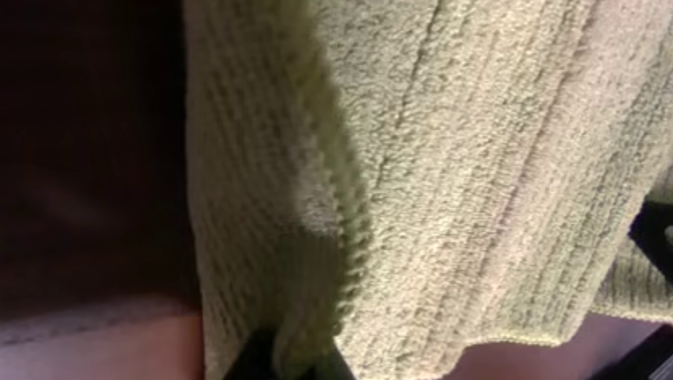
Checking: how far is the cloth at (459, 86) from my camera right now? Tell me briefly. Maybe 11.9 cm.
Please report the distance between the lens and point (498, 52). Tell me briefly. Around 12.2 cm.
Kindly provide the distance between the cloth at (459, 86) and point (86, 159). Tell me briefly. I'd say 8.0 cm.
